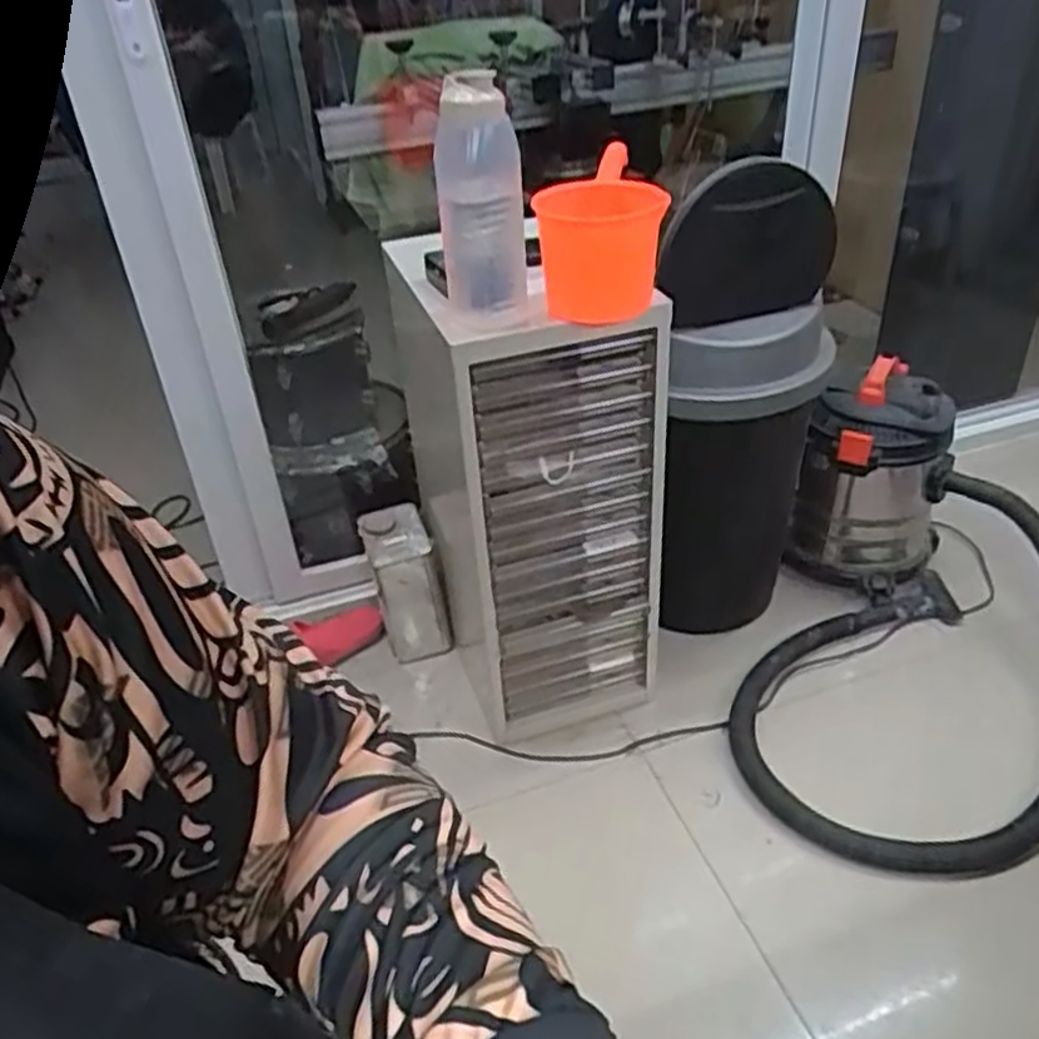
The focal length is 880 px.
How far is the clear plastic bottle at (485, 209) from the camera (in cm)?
101.1
